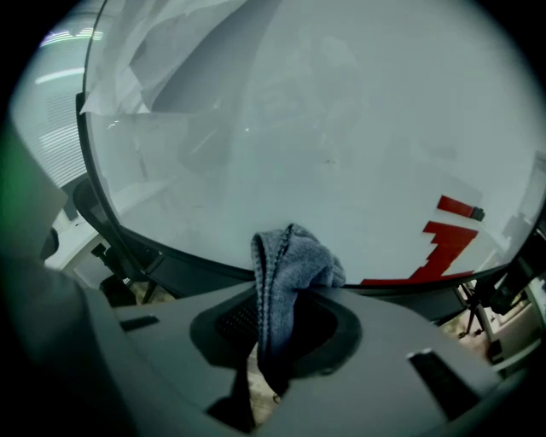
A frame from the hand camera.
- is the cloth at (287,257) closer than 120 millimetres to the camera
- Yes
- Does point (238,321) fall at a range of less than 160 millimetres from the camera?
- Yes
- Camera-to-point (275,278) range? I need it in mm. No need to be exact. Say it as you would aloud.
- Seventy-eight millimetres
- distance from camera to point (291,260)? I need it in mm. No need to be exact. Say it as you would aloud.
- Eighty-four millimetres
